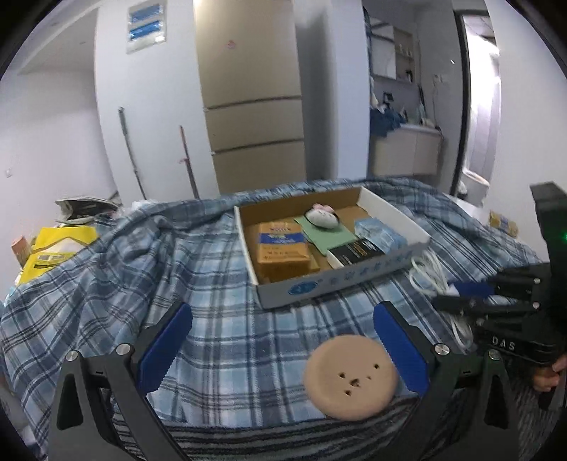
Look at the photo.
range to the fridge at (251, 95): 94.4 centimeters
the blue tissue pack at (379, 233) to the black pack at (358, 250) straight line: 5.2 centimeters
far object the black pack at (358, 250) vs point (319, 284): the black pack at (358, 250)
the box at (293, 289) distance from lens: 21.7 centimeters
the green card at (326, 235)–the box at (293, 289) distance: 13.3 centimeters
front-most of point (247, 235), the round tan cushion at (350, 377): the round tan cushion at (350, 377)
